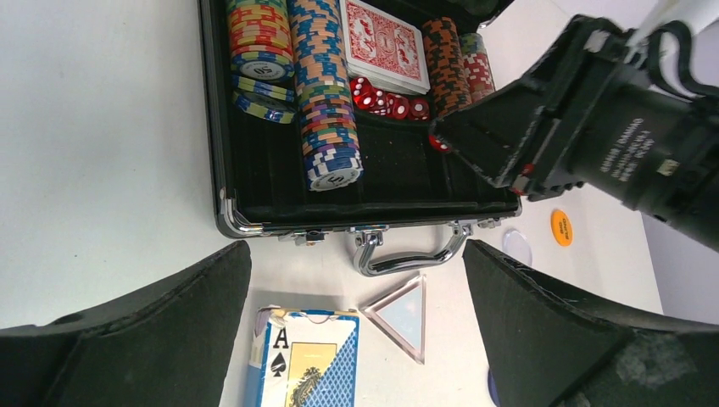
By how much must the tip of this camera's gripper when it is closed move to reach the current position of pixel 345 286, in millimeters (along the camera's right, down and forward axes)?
(-10, 42, 119)

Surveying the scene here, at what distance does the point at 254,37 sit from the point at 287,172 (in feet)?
0.276

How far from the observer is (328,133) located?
234 mm

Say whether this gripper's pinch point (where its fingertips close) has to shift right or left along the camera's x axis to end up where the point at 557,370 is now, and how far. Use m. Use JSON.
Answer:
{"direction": "right", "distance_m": 0.045}

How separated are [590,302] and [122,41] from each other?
26.3 cm

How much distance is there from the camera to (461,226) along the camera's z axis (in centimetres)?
31.6

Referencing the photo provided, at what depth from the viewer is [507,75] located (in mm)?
495

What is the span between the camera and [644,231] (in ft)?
2.354

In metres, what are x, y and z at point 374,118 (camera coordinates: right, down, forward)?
(0.011, -0.070, 0.295)

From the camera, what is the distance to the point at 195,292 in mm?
99

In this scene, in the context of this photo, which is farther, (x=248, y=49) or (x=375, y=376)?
(x=375, y=376)

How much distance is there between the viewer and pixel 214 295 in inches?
4.37

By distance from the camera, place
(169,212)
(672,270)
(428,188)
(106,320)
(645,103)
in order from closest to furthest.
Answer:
(106,320), (645,103), (169,212), (428,188), (672,270)

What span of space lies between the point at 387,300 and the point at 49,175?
0.736ft

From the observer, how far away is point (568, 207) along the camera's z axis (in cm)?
51.6

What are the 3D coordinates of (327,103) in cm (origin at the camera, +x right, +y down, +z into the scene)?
(-2.2, -6.6, 23.7)

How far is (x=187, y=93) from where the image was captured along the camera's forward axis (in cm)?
23.0

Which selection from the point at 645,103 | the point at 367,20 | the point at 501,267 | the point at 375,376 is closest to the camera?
the point at 501,267

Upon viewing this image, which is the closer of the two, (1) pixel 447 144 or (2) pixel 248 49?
(2) pixel 248 49

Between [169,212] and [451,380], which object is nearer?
[169,212]

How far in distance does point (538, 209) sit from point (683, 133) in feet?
1.014

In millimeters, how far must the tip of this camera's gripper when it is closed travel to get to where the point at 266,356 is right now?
97

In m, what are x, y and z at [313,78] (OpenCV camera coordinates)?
(-0.032, -0.084, 0.240)

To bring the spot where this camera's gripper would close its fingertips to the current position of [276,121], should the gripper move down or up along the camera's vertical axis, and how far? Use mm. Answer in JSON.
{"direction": "up", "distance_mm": 68}

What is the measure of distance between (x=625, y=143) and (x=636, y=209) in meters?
0.036

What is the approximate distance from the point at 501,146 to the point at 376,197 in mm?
104

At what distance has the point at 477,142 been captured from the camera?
0.804ft
